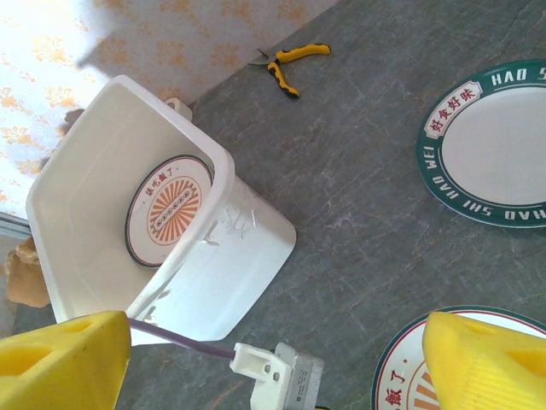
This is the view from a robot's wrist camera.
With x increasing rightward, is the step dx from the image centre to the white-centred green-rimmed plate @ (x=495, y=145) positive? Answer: yes
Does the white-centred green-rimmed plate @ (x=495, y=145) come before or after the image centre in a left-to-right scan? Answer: after
